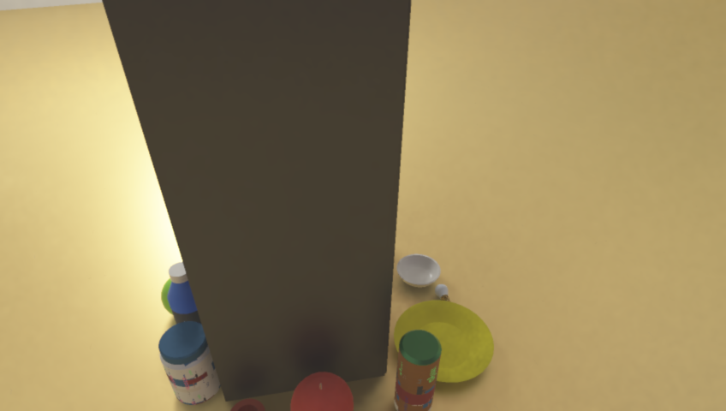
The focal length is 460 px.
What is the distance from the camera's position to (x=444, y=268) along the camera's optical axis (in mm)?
868

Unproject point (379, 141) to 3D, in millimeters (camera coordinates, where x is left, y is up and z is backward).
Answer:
(-16, 62, -445)

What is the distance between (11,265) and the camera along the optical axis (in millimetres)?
866

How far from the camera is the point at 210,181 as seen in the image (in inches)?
17.18

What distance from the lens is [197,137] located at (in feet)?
1.337

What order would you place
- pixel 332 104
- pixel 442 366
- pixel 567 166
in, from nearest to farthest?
1. pixel 332 104
2. pixel 442 366
3. pixel 567 166

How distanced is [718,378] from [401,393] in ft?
1.611

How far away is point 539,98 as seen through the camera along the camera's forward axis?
152.9cm

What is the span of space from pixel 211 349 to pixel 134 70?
360 millimetres

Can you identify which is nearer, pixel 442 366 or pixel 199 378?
pixel 199 378

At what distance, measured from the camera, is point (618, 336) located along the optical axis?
0.745 meters

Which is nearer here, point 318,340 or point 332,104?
point 332,104

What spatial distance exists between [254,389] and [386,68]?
0.481 metres

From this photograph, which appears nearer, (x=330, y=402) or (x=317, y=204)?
(x=317, y=204)

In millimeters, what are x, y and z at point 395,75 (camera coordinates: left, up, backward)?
(-29, 116, -408)

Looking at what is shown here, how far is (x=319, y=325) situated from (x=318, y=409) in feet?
0.330

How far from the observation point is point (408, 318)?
75.0 cm

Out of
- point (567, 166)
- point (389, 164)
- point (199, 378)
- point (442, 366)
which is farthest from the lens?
point (567, 166)

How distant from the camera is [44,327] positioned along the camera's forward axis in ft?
2.456

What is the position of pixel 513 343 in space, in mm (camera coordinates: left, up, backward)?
(-241, -222, -731)

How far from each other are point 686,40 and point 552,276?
187.3 centimetres

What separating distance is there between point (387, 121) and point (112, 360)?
0.582 meters

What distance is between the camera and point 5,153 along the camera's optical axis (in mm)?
1202
